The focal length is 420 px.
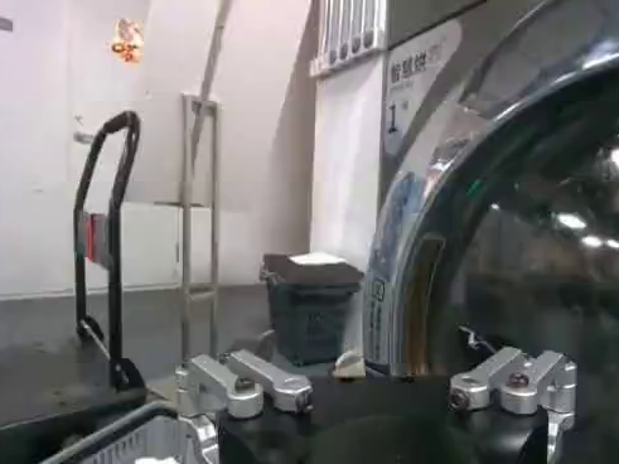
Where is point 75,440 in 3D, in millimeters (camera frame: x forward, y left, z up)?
(954, 512, -458)

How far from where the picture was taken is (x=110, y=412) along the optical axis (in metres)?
0.99

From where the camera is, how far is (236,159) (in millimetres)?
1556

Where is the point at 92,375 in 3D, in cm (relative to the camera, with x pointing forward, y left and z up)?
(113.3, 56.2, -37.3)

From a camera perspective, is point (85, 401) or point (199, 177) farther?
point (199, 177)

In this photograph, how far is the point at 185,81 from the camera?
4.496ft

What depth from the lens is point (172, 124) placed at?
136.7 centimetres

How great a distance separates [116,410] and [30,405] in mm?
175

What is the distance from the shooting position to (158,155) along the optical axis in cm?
136.3

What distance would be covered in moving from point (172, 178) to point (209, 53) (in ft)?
1.38

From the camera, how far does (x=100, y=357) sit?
1.25 metres

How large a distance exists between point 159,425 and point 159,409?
0.03 metres

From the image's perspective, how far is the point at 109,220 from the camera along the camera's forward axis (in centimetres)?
99.6

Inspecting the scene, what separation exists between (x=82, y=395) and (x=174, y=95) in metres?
0.88

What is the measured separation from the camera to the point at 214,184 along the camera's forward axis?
4.907 feet

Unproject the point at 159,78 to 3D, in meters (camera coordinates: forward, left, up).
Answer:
(1.317, 0.450, 0.463)

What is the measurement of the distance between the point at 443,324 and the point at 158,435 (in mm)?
713

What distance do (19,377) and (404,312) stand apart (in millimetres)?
1117

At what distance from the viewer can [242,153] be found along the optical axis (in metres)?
1.57
